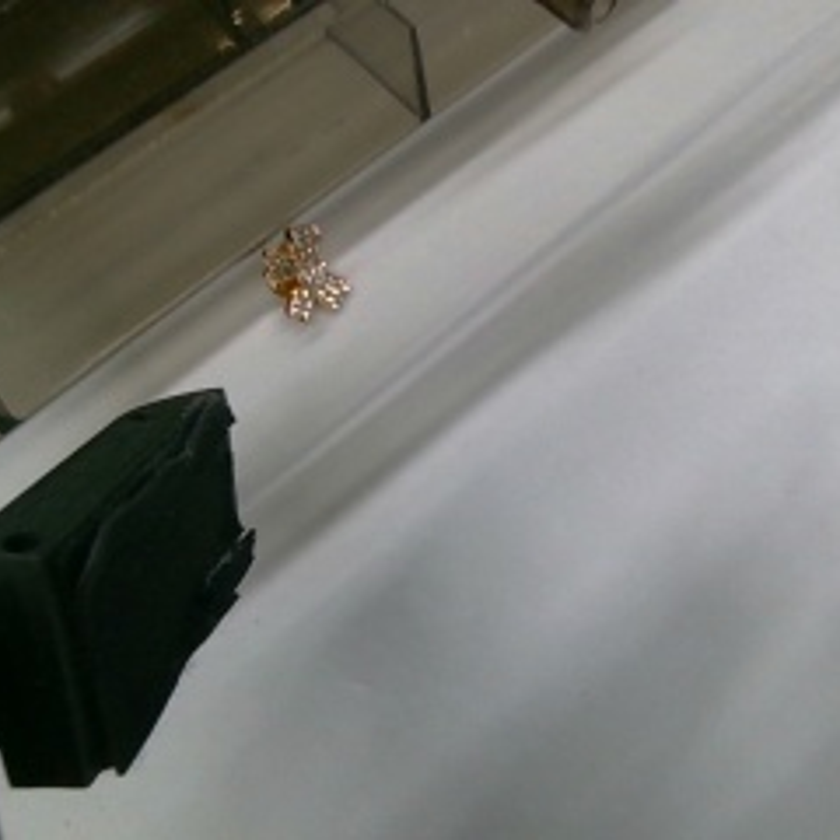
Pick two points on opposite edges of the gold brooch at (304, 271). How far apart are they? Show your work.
Physical span: about 1.2 cm
Edges: (274, 289), (326, 260)
Apparent span = sqrt((326 - 274)^2 + (289 - 260)^2) = 60 px
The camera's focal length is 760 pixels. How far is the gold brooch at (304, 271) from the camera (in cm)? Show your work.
Distance from the camera = focal length * physical span / apparent span = 760 * 1.2 / 60 = 15.2 cm
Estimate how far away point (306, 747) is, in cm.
12.3
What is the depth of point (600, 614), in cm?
12.7
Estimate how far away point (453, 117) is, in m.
0.16
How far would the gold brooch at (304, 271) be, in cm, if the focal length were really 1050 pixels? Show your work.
Distance from the camera = focal length * physical span / apparent span = 1050 * 1.2 / 60 = 21.0 cm
